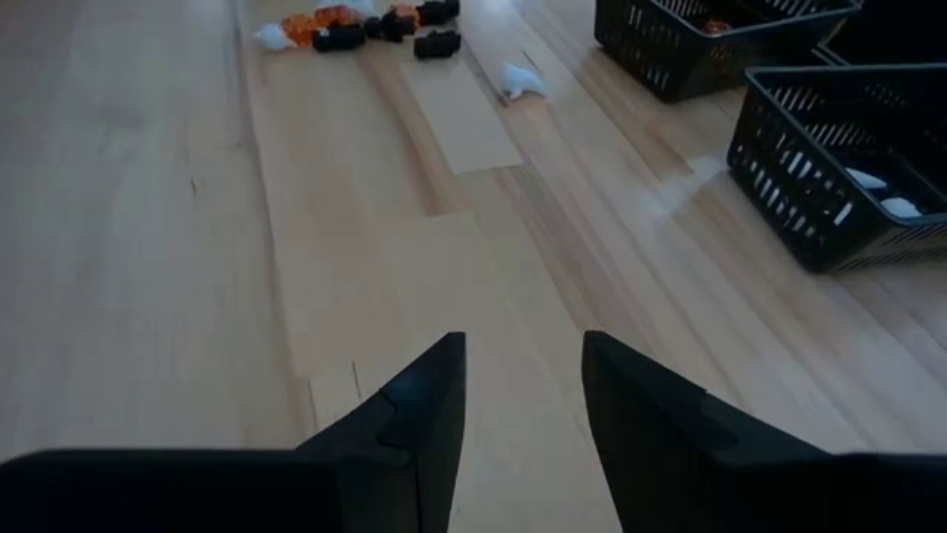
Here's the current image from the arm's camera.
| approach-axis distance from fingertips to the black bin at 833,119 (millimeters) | 208 |
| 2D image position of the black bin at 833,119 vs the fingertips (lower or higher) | higher |
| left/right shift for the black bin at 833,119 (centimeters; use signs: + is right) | +20.6 |
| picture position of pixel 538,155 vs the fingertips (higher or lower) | higher |
